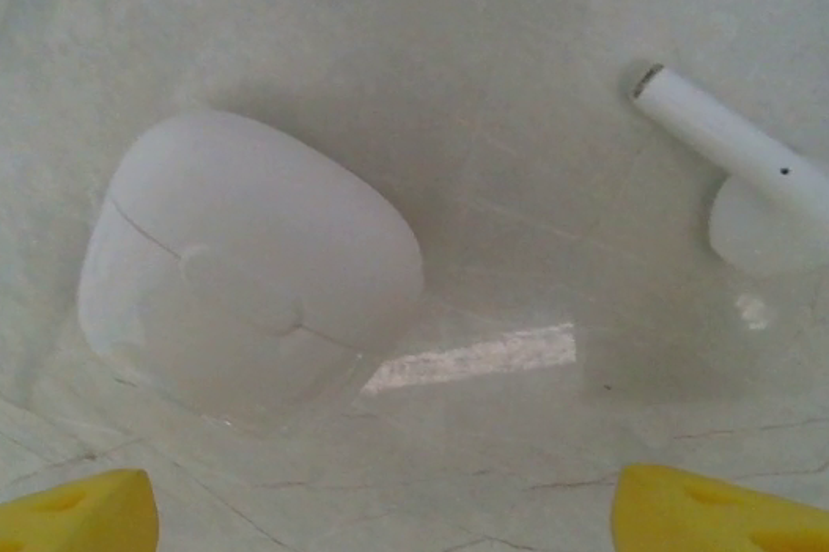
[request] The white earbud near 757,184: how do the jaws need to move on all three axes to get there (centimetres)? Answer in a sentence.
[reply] The three-part move needed to put the fingertips on the white earbud near 757,184 is 4.8 centimeters to the right, 4.7 centimeters up and 0.8 centimeters forward.
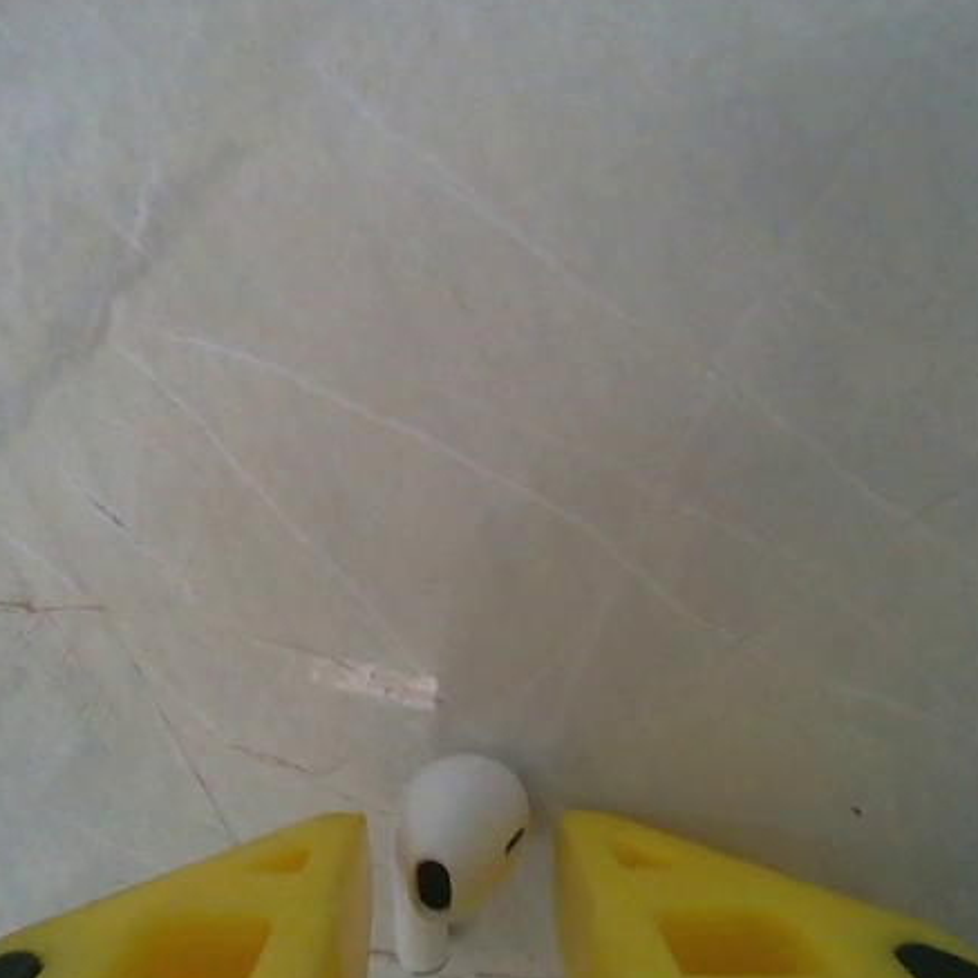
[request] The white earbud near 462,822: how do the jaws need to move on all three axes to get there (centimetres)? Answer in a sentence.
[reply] The three-part move needed to put the fingertips on the white earbud near 462,822 is 0.0 centimeters to the right, 0.6 centimeters up and 0.1 centimeters back.
